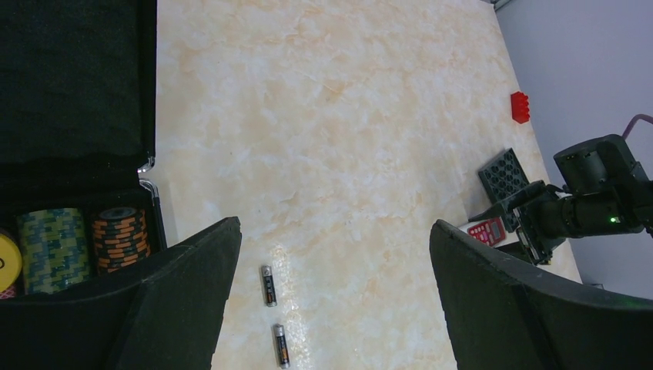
How far does the spot at pixel column 283, row 348 lie from the point of view of this shot?
A: 352 millimetres
B: 737 millimetres
Answer: A
Relative to the camera, is the spot at pixel column 182, row 238 nearer than the spot at pixel column 324, row 222?
A: Yes
B: No
Answer: A
Which would the camera see as farther away: the spot at pixel column 380, row 251 or the spot at pixel column 218, row 233?
A: the spot at pixel column 218, row 233
B: the spot at pixel column 380, row 251
Answer: B
Can you tell how far the spot at pixel column 262, row 46 is from the camera?
A: 433 millimetres
B: 1407 millimetres
C: 780 millimetres
Answer: A
